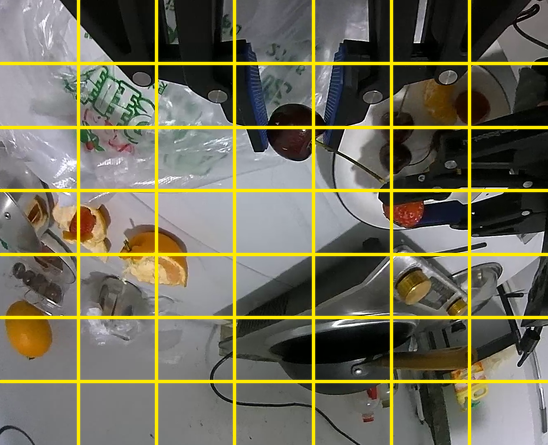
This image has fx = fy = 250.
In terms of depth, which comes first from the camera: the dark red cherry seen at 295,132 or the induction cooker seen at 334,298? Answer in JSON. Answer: {"result": "dark red cherry"}
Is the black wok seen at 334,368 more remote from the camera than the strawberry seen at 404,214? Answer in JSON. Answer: {"result": true}
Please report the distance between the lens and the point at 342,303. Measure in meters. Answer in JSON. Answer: {"result_m": 0.275}
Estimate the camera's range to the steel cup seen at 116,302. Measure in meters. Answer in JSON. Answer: {"result_m": 0.373}
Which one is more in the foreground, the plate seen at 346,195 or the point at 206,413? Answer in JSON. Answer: {"result": "plate seen at 346,195"}
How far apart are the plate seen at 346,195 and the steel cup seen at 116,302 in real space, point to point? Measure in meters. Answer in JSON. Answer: {"result_m": 0.417}
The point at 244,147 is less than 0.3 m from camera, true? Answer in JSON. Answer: {"result": true}
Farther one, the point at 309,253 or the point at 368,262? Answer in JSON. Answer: {"result": "point at 309,253"}
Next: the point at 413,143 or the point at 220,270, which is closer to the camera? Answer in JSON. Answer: {"result": "point at 413,143"}
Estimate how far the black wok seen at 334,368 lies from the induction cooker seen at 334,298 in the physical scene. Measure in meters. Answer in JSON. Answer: {"result_m": 0.222}
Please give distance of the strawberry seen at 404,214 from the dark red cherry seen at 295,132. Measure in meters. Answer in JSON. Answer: {"result_m": 0.114}
